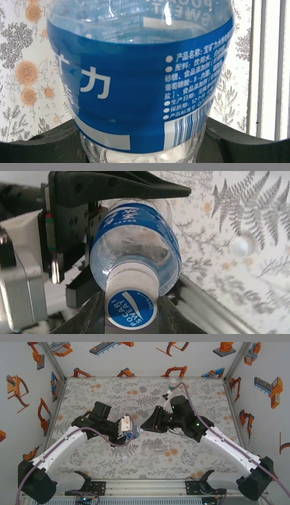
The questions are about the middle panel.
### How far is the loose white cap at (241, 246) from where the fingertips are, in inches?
Approx. 11.1 in.

